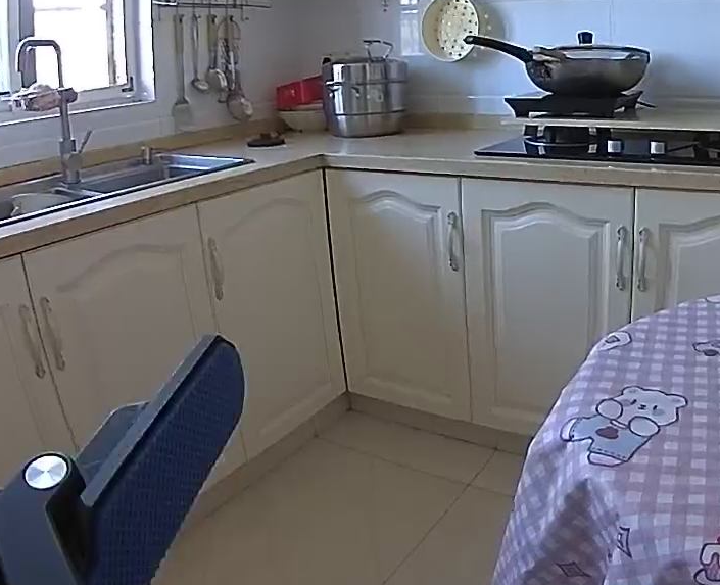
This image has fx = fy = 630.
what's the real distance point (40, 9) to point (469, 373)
163.0 cm
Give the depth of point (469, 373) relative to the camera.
161.6 cm
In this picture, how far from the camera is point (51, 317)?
109.1 cm
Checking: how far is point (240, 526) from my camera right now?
145.6 cm
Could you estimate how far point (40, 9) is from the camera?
161.5 cm
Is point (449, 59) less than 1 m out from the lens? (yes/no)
no
